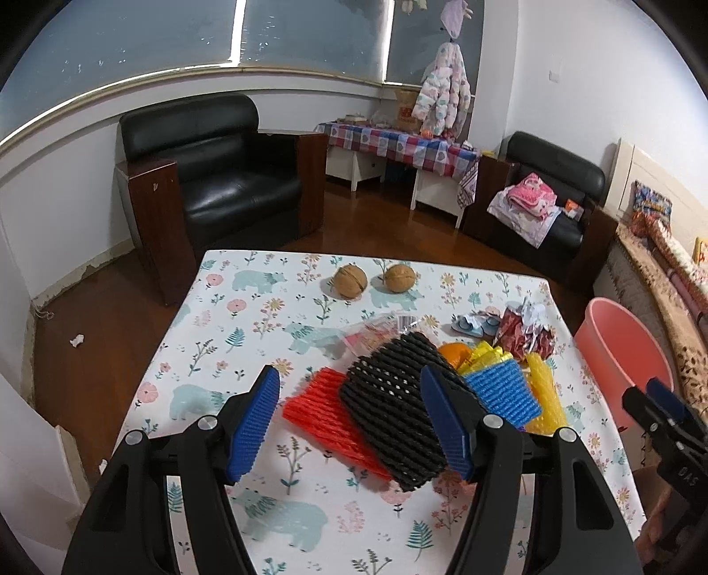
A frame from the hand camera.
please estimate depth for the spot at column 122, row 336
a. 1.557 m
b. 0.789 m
b

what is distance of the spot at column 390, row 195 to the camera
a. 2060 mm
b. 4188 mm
a

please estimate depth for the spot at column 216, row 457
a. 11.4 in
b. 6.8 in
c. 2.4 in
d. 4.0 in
c

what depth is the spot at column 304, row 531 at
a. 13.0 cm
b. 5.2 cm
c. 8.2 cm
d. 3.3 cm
a

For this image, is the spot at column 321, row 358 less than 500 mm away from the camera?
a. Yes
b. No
a

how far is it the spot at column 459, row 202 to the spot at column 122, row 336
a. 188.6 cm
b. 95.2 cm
a

